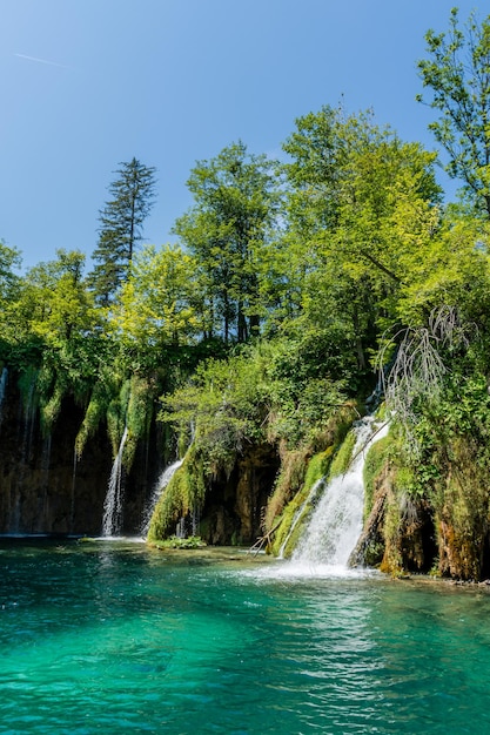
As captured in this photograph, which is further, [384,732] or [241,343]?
[241,343]

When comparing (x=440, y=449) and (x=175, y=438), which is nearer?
(x=440, y=449)

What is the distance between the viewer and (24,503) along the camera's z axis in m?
24.7

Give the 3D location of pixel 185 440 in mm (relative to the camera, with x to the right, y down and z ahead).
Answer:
(-2371, 2906, 22609)

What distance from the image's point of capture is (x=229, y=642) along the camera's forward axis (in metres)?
7.30

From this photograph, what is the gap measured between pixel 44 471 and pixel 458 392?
19.1 metres

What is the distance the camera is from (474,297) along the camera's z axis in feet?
41.9

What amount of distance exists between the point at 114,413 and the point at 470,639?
62.1 ft

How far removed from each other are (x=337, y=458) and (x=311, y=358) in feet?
15.8

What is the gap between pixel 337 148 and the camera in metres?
25.6

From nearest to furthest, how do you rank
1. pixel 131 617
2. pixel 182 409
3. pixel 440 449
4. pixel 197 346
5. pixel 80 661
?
pixel 80 661 → pixel 131 617 → pixel 440 449 → pixel 182 409 → pixel 197 346

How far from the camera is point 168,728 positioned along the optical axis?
15.8 feet

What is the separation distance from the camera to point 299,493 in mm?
16047

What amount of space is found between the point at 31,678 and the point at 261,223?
27503 millimetres

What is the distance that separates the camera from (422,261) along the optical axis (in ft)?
48.1

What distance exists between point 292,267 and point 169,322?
760 cm

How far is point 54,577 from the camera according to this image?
11.9 metres

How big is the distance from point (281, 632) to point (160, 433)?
55.5 feet

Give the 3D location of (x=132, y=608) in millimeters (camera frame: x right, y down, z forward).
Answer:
(-1792, 3836, 9078)

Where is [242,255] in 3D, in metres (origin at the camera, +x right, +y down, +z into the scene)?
(-0.13, -6.08, 30.97)

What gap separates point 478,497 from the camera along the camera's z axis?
11.1 metres

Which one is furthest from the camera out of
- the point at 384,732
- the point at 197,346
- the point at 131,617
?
the point at 197,346

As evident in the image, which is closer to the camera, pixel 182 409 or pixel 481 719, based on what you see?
pixel 481 719
